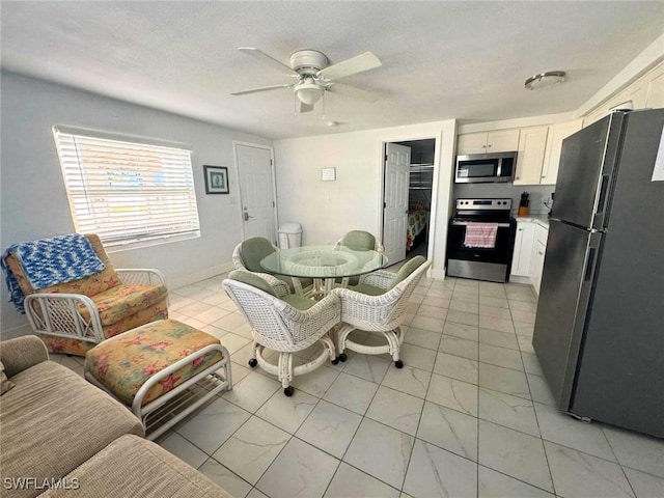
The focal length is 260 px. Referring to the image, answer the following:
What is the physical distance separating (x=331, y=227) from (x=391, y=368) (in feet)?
10.1

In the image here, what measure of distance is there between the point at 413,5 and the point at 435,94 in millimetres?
1426

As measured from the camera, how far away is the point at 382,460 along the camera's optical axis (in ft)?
4.33

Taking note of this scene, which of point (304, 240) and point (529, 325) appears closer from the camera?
point (529, 325)

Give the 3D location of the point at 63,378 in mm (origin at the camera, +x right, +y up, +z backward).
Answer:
(-1293, -623, -1256)

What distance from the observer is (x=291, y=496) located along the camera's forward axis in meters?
1.17

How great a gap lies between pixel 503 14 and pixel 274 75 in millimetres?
1571

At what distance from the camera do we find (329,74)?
5.44 feet

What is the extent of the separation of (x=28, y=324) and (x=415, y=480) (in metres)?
3.44

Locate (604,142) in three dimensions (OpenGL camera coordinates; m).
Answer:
(1.32, 0.52, -1.26)

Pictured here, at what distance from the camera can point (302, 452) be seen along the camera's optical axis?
1.36m

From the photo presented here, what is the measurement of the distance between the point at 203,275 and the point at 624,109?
4.44 meters

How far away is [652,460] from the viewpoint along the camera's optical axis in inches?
50.8

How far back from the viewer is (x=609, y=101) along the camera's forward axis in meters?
2.46

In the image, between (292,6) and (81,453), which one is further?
(292,6)

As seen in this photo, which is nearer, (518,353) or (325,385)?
(325,385)

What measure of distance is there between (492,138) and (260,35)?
3.47 meters

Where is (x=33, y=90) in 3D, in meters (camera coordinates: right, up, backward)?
(-2.59, 1.38, -2.27)

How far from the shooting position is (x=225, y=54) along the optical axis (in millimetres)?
1792

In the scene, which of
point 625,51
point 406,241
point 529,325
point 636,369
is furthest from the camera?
point 406,241

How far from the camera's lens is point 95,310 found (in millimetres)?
1985

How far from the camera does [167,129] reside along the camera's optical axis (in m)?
3.29

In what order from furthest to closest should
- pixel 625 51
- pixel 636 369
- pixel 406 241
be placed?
pixel 406 241 → pixel 625 51 → pixel 636 369
